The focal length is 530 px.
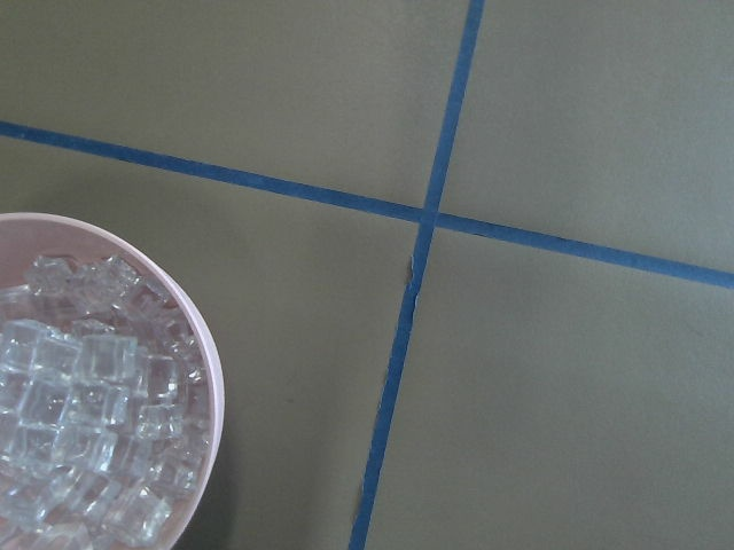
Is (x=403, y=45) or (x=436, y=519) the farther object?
(x=403, y=45)

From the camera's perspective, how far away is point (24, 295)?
318mm

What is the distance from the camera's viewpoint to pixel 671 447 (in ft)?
1.126

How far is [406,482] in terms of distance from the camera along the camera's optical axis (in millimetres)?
347

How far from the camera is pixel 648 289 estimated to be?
13.81 inches

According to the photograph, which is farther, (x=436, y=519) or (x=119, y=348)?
(x=436, y=519)

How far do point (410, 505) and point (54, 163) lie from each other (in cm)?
33.7

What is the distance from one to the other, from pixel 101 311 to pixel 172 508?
0.122m

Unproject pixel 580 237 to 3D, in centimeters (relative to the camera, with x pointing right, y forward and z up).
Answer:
(14.2, 35.4, 2.4)

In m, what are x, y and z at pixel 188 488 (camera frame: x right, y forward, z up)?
(-0.099, 0.293, -0.119)

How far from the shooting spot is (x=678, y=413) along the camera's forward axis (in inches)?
13.57

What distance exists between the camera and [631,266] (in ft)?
1.155

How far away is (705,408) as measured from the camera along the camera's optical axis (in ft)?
1.129

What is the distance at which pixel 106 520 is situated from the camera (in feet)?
0.966

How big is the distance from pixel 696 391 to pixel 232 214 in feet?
1.081

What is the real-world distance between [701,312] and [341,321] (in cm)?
23.8

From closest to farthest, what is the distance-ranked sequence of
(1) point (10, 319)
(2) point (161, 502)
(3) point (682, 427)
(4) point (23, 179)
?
1. (2) point (161, 502)
2. (1) point (10, 319)
3. (3) point (682, 427)
4. (4) point (23, 179)

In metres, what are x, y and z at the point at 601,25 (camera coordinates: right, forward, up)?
(0.161, 0.365, 0.171)

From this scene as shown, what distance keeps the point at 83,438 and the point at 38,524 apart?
2.06 inches

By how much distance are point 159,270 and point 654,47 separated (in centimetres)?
35.1

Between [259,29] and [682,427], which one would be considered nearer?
[682,427]

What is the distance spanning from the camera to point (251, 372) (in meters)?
0.354

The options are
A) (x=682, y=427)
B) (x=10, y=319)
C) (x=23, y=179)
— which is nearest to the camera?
(x=10, y=319)
